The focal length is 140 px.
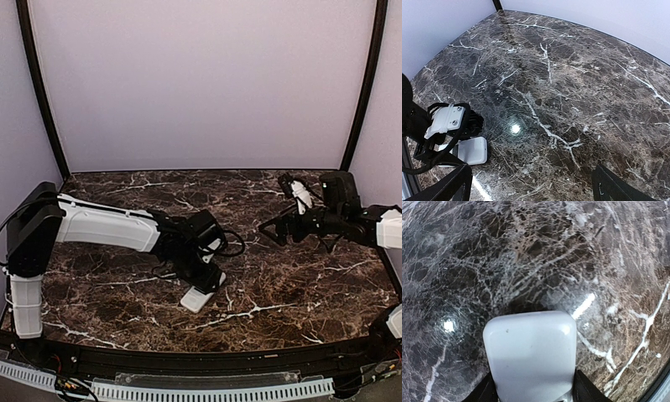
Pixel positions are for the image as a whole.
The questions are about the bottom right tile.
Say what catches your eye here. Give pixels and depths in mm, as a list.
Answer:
- marble table [527, 255]: 94 mm
- white remote control [530, 351]: 76 mm

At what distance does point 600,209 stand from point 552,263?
0.074m

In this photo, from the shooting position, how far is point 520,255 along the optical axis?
9.3 cm

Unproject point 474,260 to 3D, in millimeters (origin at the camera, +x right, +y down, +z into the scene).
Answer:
(-39, -28, 88)

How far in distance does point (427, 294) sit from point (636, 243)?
191mm

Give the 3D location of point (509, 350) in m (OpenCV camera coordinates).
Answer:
(-0.012, 0.026, 0.075)

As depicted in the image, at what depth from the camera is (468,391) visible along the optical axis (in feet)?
0.313

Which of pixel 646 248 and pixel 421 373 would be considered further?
pixel 646 248

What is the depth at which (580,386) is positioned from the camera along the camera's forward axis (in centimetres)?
7.5

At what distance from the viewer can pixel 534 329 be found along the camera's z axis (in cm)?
7.4

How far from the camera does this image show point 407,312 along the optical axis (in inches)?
3.18

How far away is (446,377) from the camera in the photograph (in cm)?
9.1

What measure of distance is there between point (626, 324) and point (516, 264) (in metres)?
0.113

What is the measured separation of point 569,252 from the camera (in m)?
0.099

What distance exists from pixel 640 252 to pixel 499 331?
0.493 feet

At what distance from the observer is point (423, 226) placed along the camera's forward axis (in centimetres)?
7.7
